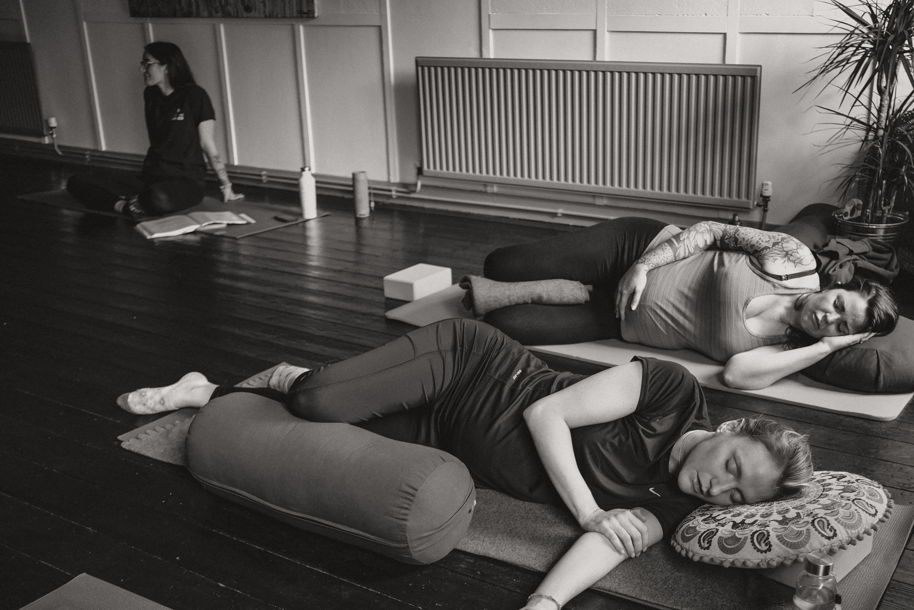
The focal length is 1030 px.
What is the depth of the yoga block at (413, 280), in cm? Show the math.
Edge pixels: (384, 294), (451, 269)
Physical span ≈ 26.2 cm
Apparent span = √((451 - 384)² + (294 - 269)²) = 72 px
Depth = focal length × physical span / apparent span = 1030 × 26.2 / 72 = 374.8 cm
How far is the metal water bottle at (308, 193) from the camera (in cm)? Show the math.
Edge pixels: (305, 166), (309, 219)
Physical span ≈ 25.4 cm
Apparent span = √((309 - 305)² + (219 - 166)²) = 53 px
Depth = focal length × physical span / apparent span = 1030 × 25.4 / 53 = 493.6 cm
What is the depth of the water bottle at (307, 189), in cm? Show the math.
Edge pixels: (306, 166), (309, 219)
Physical span ≈ 25.4 cm
Apparent span = √((309 - 306)² + (219 - 166)²) = 53 px
Depth = focal length × physical span / apparent span = 1030 × 25.4 / 53 = 493.6 cm
